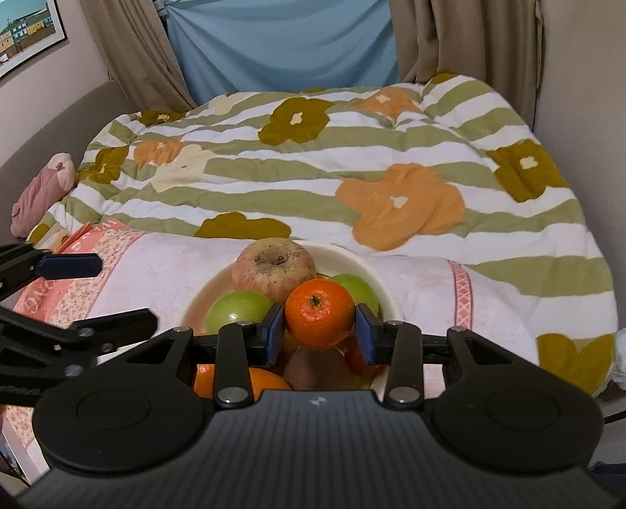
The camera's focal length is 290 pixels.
What's the straight distance from pixel x=323, y=55 over to pixel x=164, y=85? Answer in a sentence. In the real scene, pixel x=323, y=55 and pixel x=164, y=85 are separated by 84.9 centimetres, point to point.
Give me the depth of pixel x=518, y=33. Answer in a sentence. In camera coordinates, pixel x=518, y=33 has a depth of 70.8 centimetres.
What's the distance between pixel x=258, y=230 and pixel x=296, y=69? Answer in a sentence. The real-world distance between pixel x=258, y=230 and pixel x=296, y=69 is approximately 103.5 centimetres.
how far away is pixel x=258, y=230 from the camera in this shot
Answer in a sentence. The depth at pixel x=258, y=230 is 61.8 centimetres.
